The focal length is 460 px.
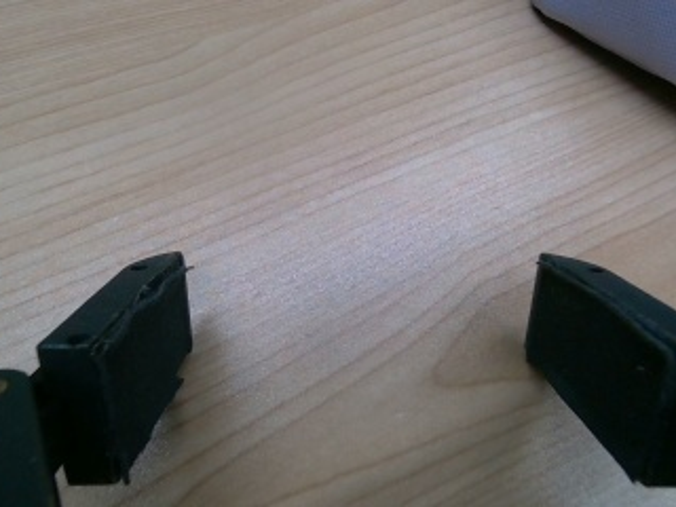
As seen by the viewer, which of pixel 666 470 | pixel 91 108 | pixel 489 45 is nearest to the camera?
pixel 666 470

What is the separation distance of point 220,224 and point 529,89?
105 mm

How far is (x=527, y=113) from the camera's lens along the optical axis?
0.143 meters

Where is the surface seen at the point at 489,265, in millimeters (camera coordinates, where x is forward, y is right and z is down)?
(116, 37, 3)

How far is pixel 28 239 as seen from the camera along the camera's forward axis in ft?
0.369

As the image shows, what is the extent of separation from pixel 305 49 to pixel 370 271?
0.084m

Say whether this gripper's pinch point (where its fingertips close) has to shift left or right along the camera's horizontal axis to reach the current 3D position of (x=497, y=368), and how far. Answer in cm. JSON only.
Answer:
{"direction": "right", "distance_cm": 3.2}

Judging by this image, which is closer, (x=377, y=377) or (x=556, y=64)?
(x=377, y=377)

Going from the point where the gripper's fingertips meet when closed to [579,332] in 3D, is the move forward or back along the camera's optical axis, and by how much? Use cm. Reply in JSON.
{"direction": "back", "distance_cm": 3.6}

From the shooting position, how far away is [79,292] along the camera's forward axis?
0.349 feet

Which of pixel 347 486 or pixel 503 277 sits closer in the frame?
pixel 347 486

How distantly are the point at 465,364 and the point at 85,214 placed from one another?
0.102m

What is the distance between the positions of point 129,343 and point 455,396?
0.068 metres

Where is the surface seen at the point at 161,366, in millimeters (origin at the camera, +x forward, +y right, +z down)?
(76, -30, 19)

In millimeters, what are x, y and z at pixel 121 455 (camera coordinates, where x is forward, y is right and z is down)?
(64, -31, 29)

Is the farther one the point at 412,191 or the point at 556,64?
the point at 556,64

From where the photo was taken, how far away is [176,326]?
8.2 centimetres

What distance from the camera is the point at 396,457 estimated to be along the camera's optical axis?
9.3 cm

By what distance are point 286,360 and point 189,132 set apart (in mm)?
74

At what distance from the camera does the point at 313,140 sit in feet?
0.436

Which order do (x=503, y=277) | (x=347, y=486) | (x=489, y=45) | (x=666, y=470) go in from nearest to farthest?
(x=666, y=470) → (x=347, y=486) → (x=503, y=277) → (x=489, y=45)

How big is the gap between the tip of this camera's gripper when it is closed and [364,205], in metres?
0.022

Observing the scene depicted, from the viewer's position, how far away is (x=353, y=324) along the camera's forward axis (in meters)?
0.107

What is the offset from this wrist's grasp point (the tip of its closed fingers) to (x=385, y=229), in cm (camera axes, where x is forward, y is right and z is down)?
(0.6, 0.8, -1.4)

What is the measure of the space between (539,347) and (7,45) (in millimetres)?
183

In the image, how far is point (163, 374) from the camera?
0.253 ft

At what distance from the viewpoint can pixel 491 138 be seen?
13.7 centimetres
